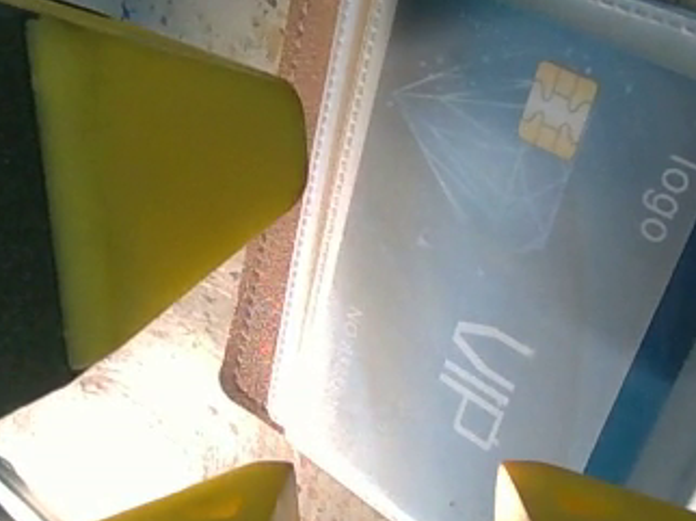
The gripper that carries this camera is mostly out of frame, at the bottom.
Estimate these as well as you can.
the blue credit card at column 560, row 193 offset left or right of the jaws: Right: 2.1 centimeters
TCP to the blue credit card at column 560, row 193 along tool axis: 3.0 centimeters
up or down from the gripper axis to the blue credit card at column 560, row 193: Up
